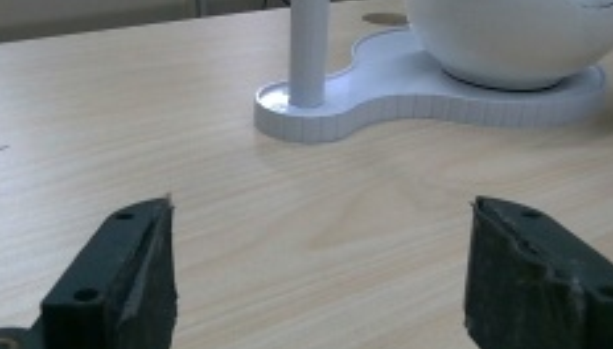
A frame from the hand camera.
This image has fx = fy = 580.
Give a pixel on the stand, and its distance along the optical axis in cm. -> (418, 80), 35.7 cm
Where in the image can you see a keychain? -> I can't see the keychain here.
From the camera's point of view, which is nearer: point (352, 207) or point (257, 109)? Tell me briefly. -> That would be point (352, 207).
